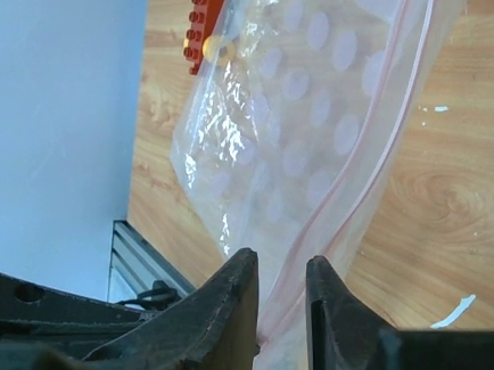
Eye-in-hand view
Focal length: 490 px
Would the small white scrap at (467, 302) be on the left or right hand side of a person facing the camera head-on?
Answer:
left
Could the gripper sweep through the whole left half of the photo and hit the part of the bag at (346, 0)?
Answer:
no
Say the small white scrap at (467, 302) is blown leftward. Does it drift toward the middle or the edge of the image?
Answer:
the middle
